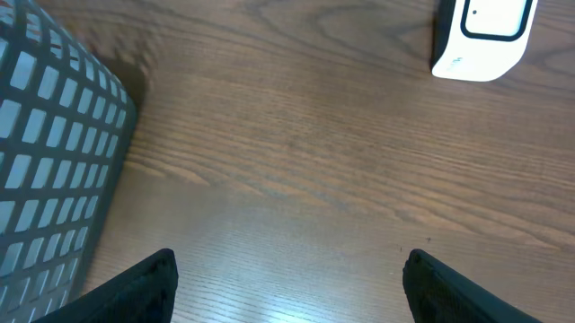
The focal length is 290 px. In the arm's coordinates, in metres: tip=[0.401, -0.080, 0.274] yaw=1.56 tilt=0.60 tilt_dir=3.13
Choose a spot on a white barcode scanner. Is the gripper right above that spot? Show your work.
White barcode scanner: at (482, 26)
Spot straight below the gripper: (287, 218)
Offset right in the picture ≈ 0.219 m
Offset up in the picture ≈ 0.221 m
Picture right, in the arm's axes = (cos(yaw), sin(yaw)) = (cos(1.56), sin(1.56)) = (0.011, 1.000)
Picture up, in the arm's axes = (-sin(yaw), cos(yaw)) = (-1.000, 0.011)
Move = offset right × picture right + offset up × picture up = 0.219 × (0.011, 1.000) + 0.221 × (-1.000, 0.011) = (-0.219, 0.221) m
Target = tip + move = (0.401, -0.080) + (-0.219, 0.221) = (0.182, 0.141) m
Length of the move = √((-0.219)² + 0.221²) = 0.311 m
Lined up (within 0.02 m)? 0.311 ≥ 0.02, so no
